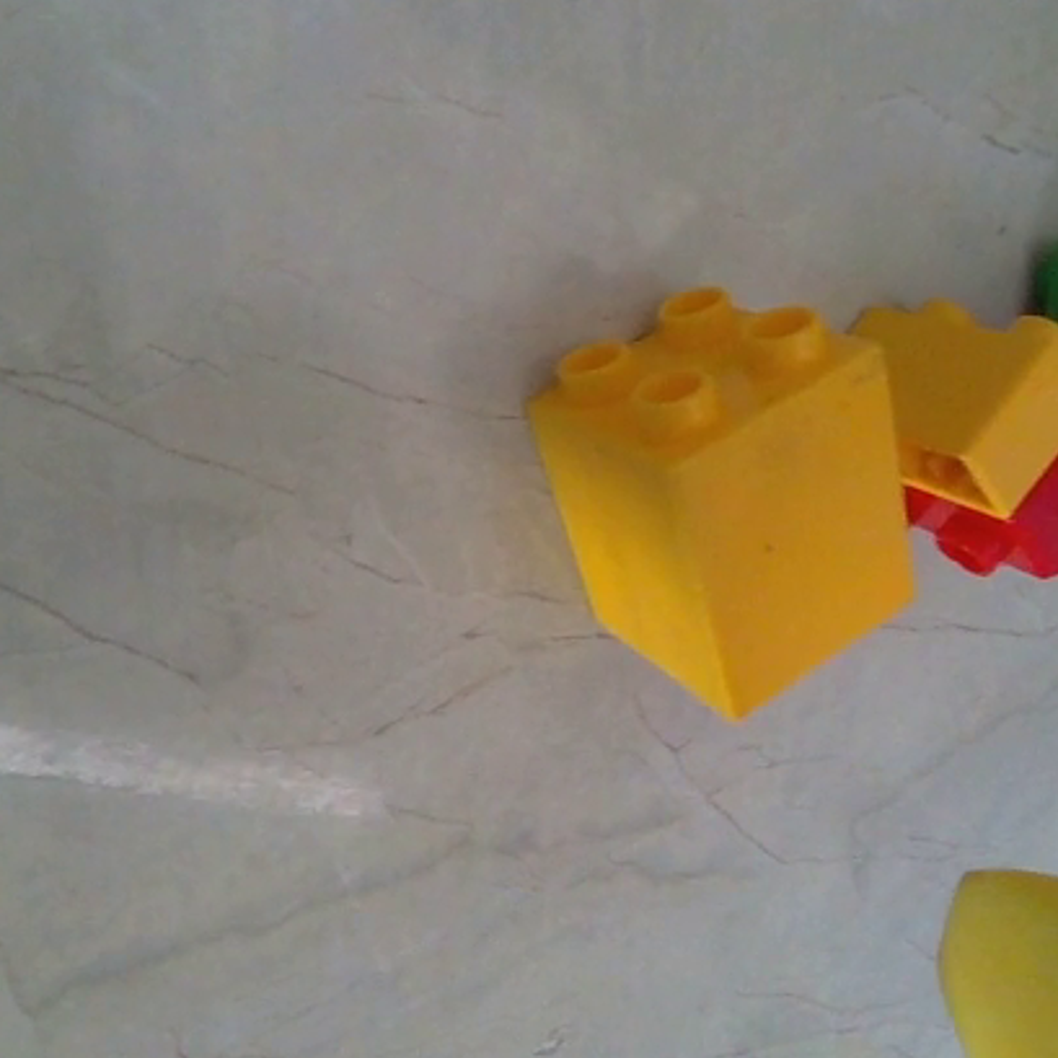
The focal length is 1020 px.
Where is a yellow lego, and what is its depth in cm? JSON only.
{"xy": [720, 448], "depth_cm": 11.1}
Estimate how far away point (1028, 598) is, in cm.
20.0
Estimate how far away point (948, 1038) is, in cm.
25.3
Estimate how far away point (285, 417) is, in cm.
12.1
